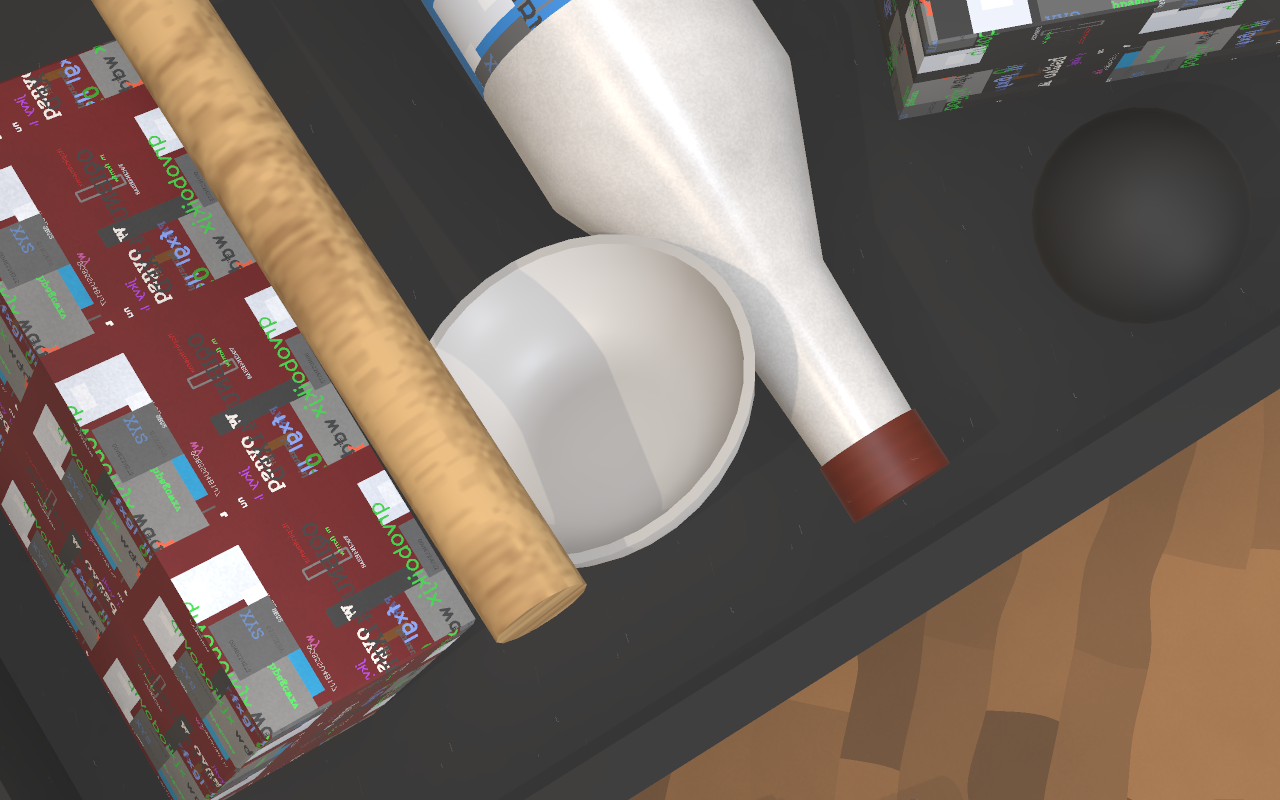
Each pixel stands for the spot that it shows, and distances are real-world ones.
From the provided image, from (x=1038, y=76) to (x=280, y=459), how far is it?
241 millimetres

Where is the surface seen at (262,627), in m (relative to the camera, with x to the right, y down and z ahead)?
(-0.089, 0.054, 0.555)

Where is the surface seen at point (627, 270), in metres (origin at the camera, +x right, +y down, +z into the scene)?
(-0.003, -0.034, 0.626)

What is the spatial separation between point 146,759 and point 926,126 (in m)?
0.284

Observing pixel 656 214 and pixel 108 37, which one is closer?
pixel 656 214

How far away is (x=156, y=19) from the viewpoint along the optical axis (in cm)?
58.0

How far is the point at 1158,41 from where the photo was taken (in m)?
0.646

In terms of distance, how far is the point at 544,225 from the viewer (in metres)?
0.674

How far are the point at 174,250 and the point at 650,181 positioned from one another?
122mm

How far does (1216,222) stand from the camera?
62.0 centimetres

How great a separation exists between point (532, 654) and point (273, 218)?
0.157 metres

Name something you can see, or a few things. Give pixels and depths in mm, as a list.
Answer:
- bottle [703, 183]: 608 mm

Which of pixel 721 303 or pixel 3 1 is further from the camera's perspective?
pixel 3 1

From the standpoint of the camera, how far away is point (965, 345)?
66.9 centimetres

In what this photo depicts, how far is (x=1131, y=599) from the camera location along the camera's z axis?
26.05 inches

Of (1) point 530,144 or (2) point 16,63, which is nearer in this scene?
(1) point 530,144

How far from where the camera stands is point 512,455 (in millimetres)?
628

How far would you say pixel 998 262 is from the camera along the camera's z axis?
67.3 cm
